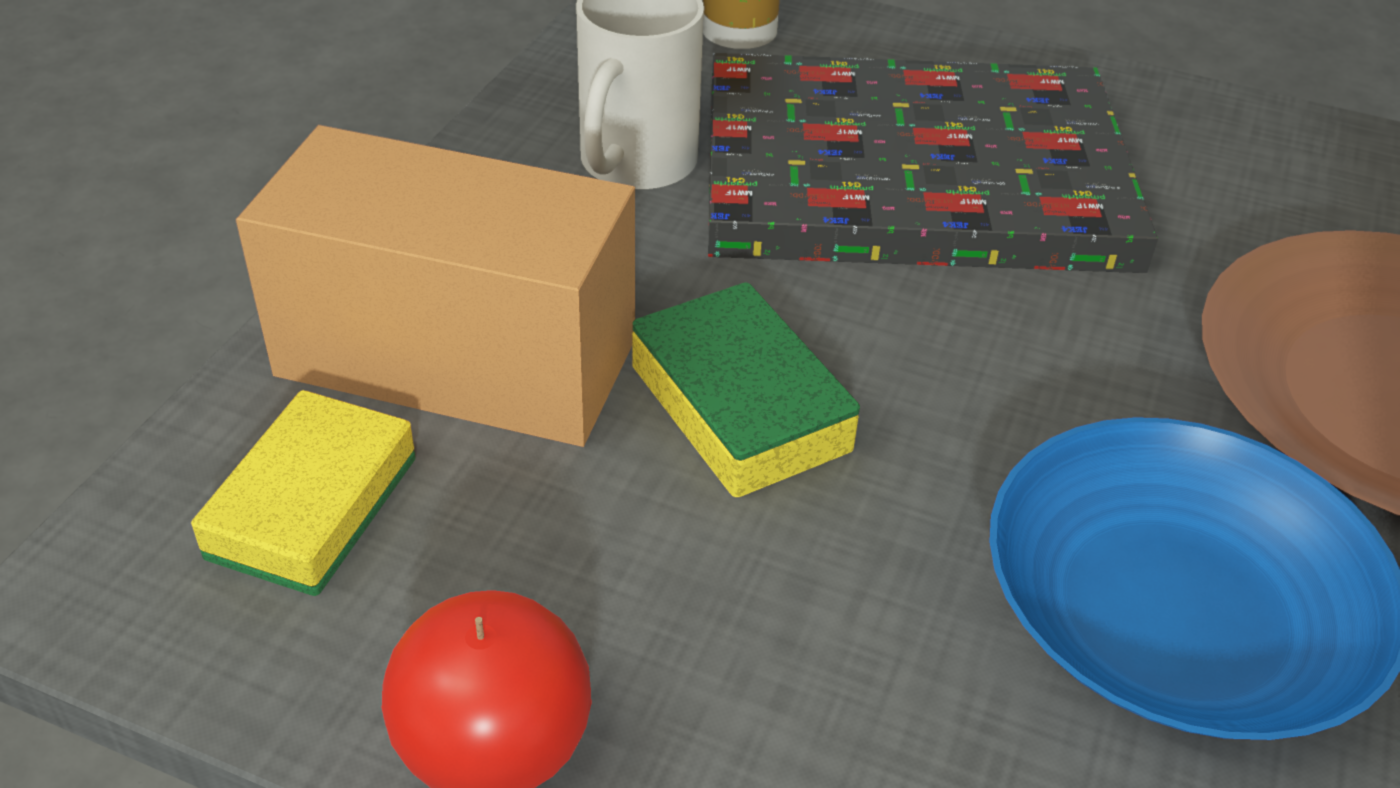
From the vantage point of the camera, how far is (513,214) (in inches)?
25.90

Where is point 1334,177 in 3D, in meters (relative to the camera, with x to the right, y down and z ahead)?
(0.392, -0.134, 0.878)

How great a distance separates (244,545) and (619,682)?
0.17 meters

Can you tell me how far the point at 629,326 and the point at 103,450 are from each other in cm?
109.3

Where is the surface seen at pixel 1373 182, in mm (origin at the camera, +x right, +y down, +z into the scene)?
(415, -130, 875)

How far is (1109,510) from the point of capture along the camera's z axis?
0.66 m

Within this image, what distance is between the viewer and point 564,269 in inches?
24.80

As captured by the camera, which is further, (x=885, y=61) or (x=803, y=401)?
(x=885, y=61)

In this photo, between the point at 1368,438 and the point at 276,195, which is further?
the point at 1368,438

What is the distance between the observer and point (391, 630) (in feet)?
1.99

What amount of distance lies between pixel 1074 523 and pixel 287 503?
354mm

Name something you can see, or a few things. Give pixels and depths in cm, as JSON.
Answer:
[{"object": "box", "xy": [445, 281], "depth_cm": 63.9}]

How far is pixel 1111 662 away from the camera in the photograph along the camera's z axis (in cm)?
60.2

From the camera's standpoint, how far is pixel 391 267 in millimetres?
642

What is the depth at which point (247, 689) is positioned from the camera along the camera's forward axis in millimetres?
583

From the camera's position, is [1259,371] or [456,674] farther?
[1259,371]

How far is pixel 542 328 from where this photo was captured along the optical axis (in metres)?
0.64

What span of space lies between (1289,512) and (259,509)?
46.1 cm
